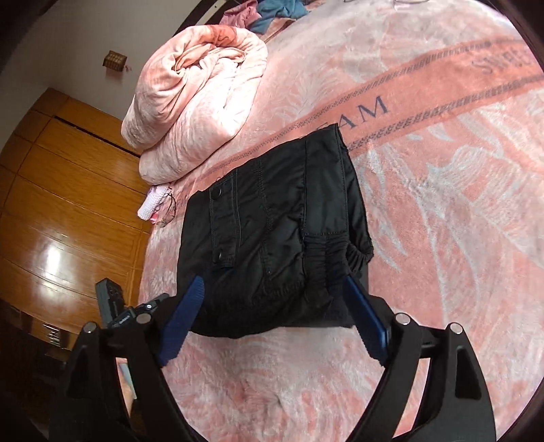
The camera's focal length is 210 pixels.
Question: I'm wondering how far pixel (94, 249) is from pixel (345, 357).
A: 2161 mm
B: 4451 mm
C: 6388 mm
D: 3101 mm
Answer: A

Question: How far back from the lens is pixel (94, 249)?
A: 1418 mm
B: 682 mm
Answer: A

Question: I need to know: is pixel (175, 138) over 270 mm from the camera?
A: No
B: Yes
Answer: B

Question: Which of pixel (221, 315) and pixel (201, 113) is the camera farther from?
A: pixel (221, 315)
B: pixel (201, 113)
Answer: B

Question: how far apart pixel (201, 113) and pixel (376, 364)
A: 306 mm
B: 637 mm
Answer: B

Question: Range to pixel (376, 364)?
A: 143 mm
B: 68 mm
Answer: A

